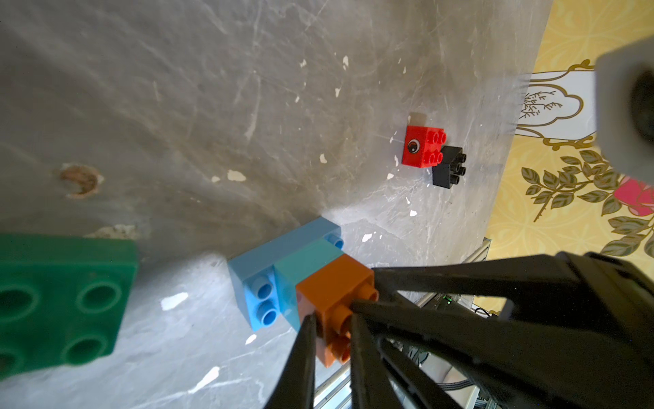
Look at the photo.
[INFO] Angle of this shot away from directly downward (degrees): 46
